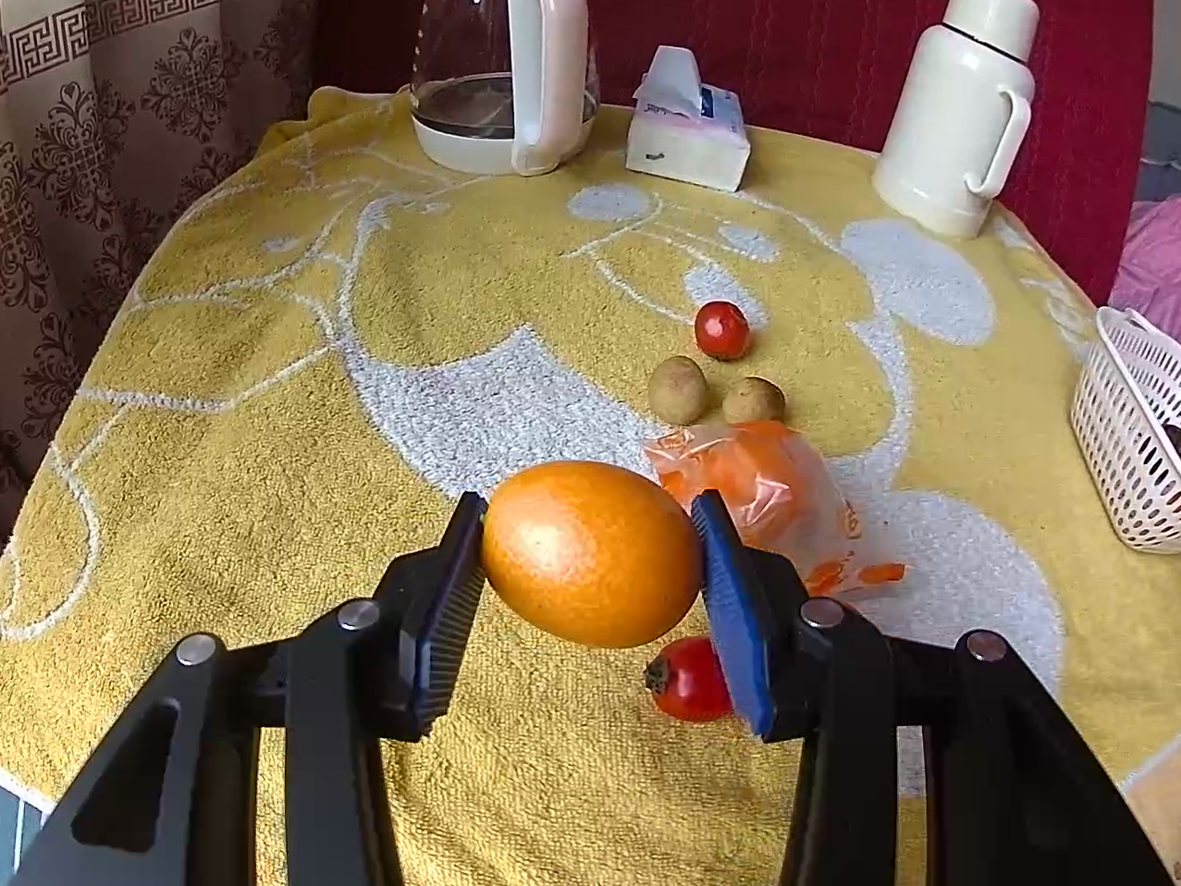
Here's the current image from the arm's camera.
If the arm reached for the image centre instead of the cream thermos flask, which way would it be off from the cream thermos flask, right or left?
Left
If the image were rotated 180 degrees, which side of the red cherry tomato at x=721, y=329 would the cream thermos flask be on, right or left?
Left
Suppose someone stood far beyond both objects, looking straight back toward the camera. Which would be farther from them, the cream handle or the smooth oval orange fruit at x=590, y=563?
The smooth oval orange fruit
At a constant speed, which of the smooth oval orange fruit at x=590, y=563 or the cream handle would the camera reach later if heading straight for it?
The cream handle
